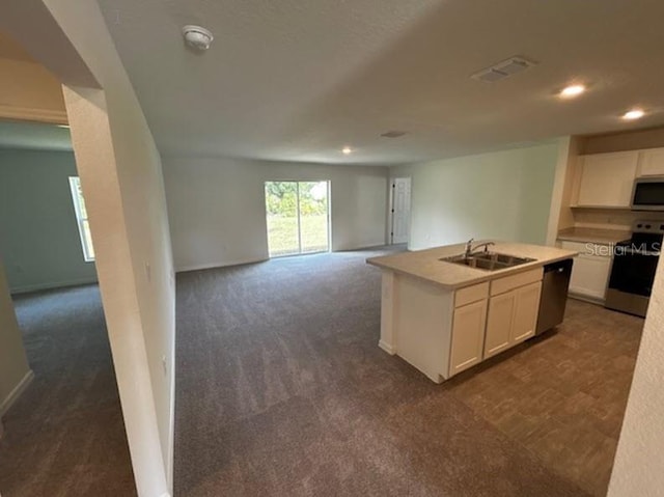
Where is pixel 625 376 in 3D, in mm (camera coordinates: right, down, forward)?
(2413, 1051, 2355)

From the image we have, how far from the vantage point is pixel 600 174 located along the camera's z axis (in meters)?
3.84

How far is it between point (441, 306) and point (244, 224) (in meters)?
4.94

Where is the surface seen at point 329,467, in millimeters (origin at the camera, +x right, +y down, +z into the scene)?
(-15, 1248, 1631)

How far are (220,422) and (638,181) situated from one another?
5148 mm

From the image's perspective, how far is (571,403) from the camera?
2.08m

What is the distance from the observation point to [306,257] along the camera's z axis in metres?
6.68

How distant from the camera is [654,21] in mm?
1260

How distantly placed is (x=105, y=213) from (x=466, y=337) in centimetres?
242

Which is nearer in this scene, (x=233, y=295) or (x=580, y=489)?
(x=580, y=489)

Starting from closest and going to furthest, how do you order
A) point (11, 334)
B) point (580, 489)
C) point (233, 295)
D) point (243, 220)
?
1. point (580, 489)
2. point (11, 334)
3. point (233, 295)
4. point (243, 220)

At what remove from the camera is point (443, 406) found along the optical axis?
2072mm

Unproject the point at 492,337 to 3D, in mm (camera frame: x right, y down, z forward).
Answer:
(1386, 772, 2475)

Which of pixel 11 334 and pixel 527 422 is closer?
pixel 527 422

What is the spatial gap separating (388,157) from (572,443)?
502 cm

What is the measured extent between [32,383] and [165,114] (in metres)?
2.57

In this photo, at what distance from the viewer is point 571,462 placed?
165 centimetres

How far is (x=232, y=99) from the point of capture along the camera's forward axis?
2.17 metres

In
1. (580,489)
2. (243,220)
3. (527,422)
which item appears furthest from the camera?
(243,220)

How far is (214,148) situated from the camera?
448 centimetres

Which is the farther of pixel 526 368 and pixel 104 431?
pixel 526 368

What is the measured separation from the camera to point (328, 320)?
348 cm

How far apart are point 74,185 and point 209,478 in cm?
544
